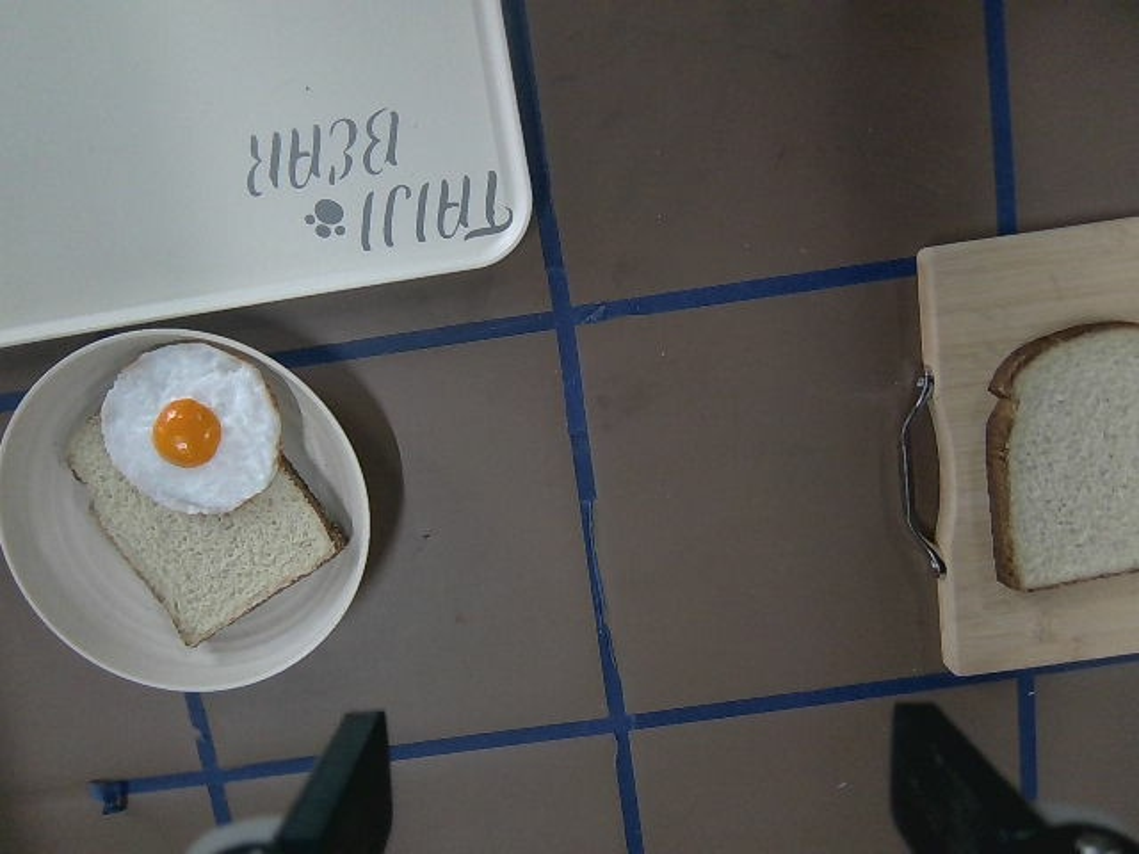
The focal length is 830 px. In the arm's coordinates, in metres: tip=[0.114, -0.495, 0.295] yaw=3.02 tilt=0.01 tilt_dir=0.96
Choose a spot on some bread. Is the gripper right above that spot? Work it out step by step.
Bread: at (1061, 435)
Where the gripper would land: (599, 465)
Gap right in the picture ≈ 0.238 m
Gap up in the picture ≈ 0.016 m
Picture right, in the arm's axes = (cos(yaw), sin(yaw)) = (cos(3.02), sin(3.02)) = (-0.993, 0.121)
Picture up, in the arm's axes = (-sin(yaw), cos(yaw)) = (-0.121, -0.993)
Move = gap right · picture right + gap up · picture up = 0.238 · (-0.993, 0.121) + 0.016 · (-0.121, -0.993) = (-0.238, 0.013) m
Goal = tip + move = (0.114, -0.495) + (-0.238, 0.013) = (-0.124, -0.482) m
Distance to move = √((-0.238)² + 0.013²) = 0.238 m
Lined up (within 0.02 m)? 0.238 ≥ 0.02, so no
